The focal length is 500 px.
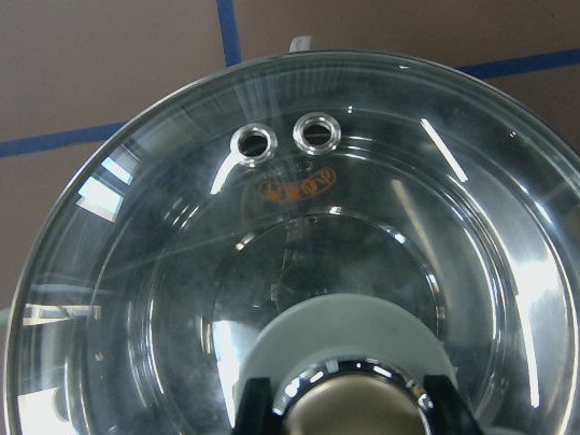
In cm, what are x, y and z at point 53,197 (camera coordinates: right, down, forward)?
(-15.0, -1.3, 32.2)

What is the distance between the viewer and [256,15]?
0.316m

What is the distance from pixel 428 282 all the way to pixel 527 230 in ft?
0.200

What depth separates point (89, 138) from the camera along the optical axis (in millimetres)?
320

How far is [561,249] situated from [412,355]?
0.087m

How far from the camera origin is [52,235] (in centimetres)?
18.5

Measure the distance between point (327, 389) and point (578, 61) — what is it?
0.290 meters

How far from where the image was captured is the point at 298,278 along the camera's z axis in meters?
0.264

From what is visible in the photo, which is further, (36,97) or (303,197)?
(36,97)

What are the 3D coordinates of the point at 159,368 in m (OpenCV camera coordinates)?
(-0.061, 0.071, 0.237)

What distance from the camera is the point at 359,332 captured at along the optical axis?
0.491 feet

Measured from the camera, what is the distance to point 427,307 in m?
0.255

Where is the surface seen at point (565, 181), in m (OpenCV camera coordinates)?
(0.100, -0.013, 0.177)

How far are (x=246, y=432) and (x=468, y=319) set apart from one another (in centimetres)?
16.0

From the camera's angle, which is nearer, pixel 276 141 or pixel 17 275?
pixel 276 141

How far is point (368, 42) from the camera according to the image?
1.029 ft

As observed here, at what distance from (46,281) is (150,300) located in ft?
0.168

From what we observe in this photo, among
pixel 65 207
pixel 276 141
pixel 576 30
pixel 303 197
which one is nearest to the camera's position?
pixel 65 207

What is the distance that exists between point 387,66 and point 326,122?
3.8 centimetres

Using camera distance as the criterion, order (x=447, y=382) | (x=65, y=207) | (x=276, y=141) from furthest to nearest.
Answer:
(x=276, y=141) > (x=65, y=207) > (x=447, y=382)

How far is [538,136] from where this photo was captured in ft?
0.579

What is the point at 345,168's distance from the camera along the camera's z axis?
0.235 meters

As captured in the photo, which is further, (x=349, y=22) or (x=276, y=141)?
(x=349, y=22)
